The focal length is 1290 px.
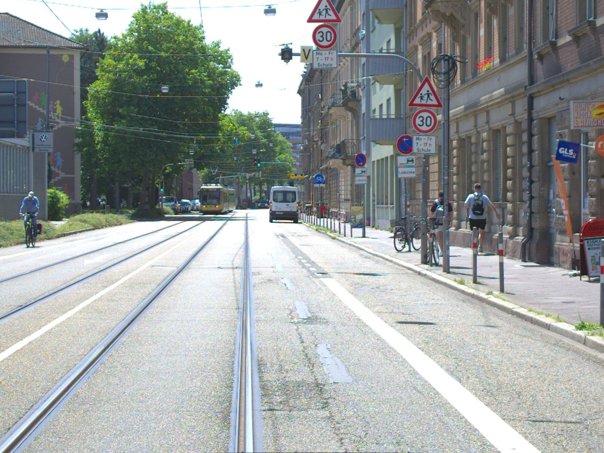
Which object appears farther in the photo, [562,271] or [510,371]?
[562,271]

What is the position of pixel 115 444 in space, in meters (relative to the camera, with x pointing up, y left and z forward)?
(-1.34, 1.15, 8.00)

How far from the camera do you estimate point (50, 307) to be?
57.0 ft

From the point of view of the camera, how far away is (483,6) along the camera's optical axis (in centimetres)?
3870

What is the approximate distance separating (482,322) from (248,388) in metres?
6.61

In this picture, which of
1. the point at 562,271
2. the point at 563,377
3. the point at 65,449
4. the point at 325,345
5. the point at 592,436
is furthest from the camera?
the point at 562,271

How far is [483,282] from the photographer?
23324 mm

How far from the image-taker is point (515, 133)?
34.1 metres

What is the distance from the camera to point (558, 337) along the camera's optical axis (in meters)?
15.0

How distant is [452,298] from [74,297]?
5.97 m

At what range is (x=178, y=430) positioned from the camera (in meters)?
8.53

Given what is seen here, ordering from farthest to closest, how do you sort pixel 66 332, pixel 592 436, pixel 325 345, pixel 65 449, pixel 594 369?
pixel 66 332 > pixel 325 345 > pixel 594 369 > pixel 592 436 > pixel 65 449

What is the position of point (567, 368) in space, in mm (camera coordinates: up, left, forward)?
(-1328, -2502, 12187)

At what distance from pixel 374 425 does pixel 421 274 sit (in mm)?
18439

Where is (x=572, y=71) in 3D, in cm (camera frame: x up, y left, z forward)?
(329, -576, 2756)

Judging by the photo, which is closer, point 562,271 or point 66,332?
point 66,332

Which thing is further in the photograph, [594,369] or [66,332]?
[66,332]

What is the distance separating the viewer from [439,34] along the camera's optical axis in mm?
46901

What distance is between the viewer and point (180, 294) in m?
20.2

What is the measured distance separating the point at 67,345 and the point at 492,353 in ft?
14.1

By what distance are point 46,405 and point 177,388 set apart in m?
1.26

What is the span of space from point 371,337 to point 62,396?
5.01 m

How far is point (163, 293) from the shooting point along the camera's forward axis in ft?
67.3
